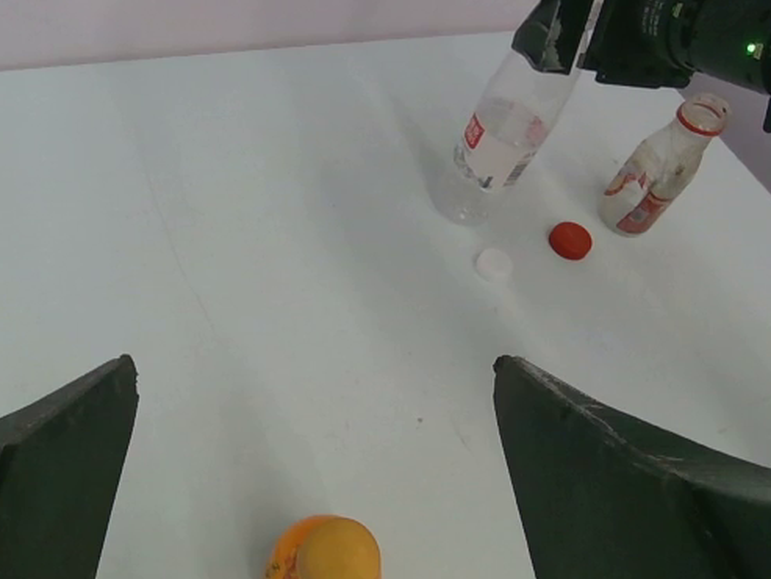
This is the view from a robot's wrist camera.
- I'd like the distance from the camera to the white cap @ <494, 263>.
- approx. 56.8 centimetres
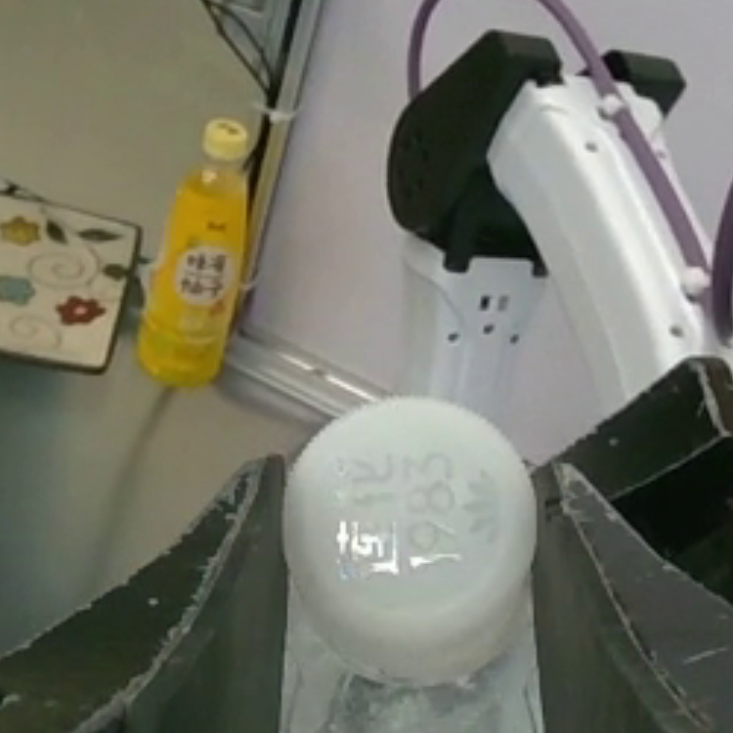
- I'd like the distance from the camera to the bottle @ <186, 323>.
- approx. 87.2 centimetres
